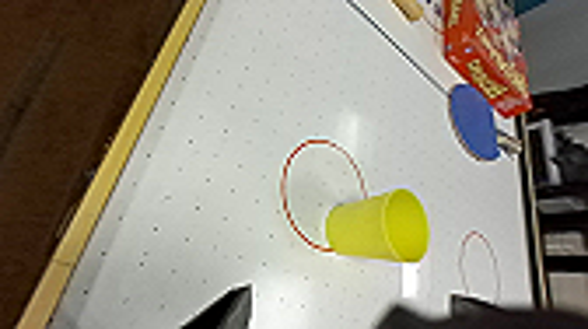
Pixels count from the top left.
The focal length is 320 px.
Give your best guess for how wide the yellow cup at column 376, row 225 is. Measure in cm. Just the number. 5.5
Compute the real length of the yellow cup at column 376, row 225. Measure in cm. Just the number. 10.1
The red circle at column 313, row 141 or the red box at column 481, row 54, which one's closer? red circle
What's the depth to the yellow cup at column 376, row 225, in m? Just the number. 0.287
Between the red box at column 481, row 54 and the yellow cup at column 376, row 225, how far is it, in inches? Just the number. 19.6
